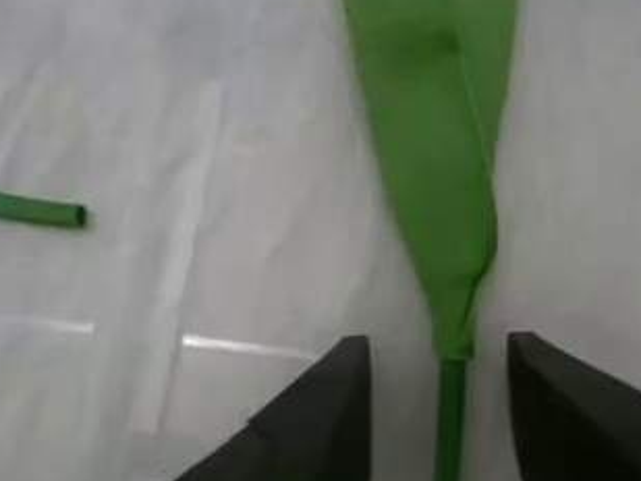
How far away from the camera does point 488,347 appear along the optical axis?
0.12 metres

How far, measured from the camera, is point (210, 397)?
121mm

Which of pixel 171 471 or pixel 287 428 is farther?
pixel 171 471

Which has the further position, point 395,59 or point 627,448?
point 395,59

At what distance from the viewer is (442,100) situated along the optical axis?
126 mm

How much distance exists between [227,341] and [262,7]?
0.07 meters

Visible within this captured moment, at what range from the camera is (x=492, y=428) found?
0.12m

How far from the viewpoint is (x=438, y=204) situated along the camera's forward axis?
0.12 m

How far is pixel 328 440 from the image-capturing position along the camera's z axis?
71mm

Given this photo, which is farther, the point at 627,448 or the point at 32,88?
the point at 32,88

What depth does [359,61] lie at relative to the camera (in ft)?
0.42

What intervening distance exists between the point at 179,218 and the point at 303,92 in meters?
0.03

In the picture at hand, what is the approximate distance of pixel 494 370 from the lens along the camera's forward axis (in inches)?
4.67

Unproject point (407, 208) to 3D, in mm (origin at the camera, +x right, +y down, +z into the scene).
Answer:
(16, -6, 123)

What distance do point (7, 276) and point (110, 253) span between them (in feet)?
0.06

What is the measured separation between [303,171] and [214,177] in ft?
0.06

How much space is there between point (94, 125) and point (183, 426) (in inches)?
2.35

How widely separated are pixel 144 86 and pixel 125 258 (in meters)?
0.03

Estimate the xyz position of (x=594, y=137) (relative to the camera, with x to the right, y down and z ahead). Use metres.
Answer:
(0.053, -0.020, 0.126)

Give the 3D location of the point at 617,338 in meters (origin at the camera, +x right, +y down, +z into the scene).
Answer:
(0.054, 0.018, 0.118)

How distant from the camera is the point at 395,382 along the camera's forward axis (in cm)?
11.9
